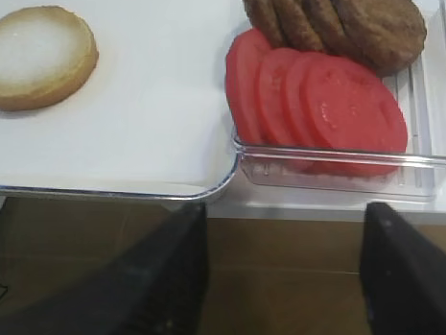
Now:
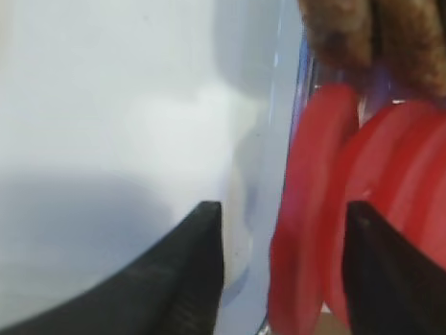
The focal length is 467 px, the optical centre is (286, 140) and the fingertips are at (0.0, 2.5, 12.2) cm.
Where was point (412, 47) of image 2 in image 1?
[292, 18]
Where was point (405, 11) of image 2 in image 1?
[285, 3]
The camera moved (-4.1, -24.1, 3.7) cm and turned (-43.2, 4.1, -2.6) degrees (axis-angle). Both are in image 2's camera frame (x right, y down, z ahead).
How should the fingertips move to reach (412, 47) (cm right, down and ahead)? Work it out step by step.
Same point in image 1: (292, 18)
Lens distortion: small
Without the rotation = (292, 18) rotated by (43.2, -4.1, 2.6) degrees = (270, -604)
Parallax in y = -604 − 47 = -651 px
Pixels from centre = -604 − 140 = -744 px
Depth = (focal length × move down − pixels from centre × move ahead) ÷ parallax = (467 × (-24.1) − (-744) × 3.7) ÷ (-651) = (-11254.7 − (-2752.8)) ÷ (-651) = -8501.9 ÷ (-651) = 13.1 cm
Right of the camera = (x − centre x) × depth ÷ focal length = (412 − 286) × 13.1 ÷ 467 = 3.5 cm
Down from the camera = (y − centre y) × depth ÷ focal length = (47 − 140) × 13.1 ÷ 467 = -2.6 cm
Offset = (right, down, depth) − fingertips = (3.5, -2.6, 13.1) − (0.0, 2.5, 12.2) = (3.5, -5.1, 0.9) cm
Between the fingers? no
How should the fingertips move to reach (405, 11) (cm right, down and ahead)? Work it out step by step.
Same point in image 1: (285, 3)
Lens distortion: small
Without the rotation = (285, 3) rotated by (43.2, -4.1, 2.6) degrees = (258, -657)
Parallax in y = -657 − 11 = -668 px
Pixels from centre = -657 − 140 = -797 px
Depth = (focal length × move down − pixels from centre × move ahead) ÷ parallax = (467 × (-24.1) − (-797) × 3.7) ÷ (-668) = (-11254.7 − (-2948.9)) ÷ (-668) = -8305.8 ÷ (-668) = 12.4 cm
Right of the camera = (x − centre x) × depth ÷ focal length = (405 − 286) × 12.4 ÷ 467 = 3.2 cm
Down from the camera = (y − centre y) × depth ÷ focal length = (11 − 140) × 12.4 ÷ 467 = -3.4 cm
Offset = (right, down, depth) − fingertips = (3.2, -3.4, 12.4) − (0.0, 2.5, 12.2) = (3.2, -5.9, 0.2) cm
Between the fingers? no
